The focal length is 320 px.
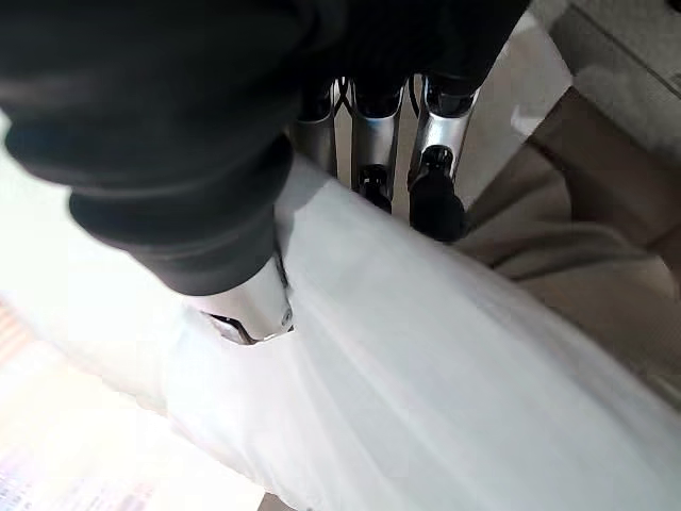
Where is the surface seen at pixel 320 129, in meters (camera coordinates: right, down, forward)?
(-0.006, -0.048, 0.118)

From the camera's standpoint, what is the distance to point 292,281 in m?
0.086

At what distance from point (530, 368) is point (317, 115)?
0.102 m

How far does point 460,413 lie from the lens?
8.6 cm

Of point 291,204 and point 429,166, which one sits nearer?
point 291,204

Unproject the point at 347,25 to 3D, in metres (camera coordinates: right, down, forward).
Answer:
(0.002, -0.047, 0.065)

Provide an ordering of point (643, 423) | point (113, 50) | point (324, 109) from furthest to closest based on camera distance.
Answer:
1. point (324, 109)
2. point (643, 423)
3. point (113, 50)

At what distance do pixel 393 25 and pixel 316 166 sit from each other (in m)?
0.039

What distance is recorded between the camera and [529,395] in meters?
0.084

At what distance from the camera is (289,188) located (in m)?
0.087

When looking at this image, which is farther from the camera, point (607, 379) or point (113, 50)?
point (607, 379)

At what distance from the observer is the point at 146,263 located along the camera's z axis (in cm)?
7.0

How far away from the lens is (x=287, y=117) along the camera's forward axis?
63mm

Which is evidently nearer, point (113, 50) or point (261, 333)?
point (113, 50)

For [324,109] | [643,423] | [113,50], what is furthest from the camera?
[324,109]

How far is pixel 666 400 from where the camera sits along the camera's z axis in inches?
3.39

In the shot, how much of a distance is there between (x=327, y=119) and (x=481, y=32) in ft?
0.188

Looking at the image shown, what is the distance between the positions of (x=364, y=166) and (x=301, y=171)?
0.183 feet

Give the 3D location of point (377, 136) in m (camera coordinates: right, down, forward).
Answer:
(0.015, -0.049, 0.128)

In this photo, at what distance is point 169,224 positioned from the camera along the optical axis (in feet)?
0.199

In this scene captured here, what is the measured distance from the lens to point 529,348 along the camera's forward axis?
3.48 inches

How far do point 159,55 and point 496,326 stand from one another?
0.310ft

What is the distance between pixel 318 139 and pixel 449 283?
70 millimetres
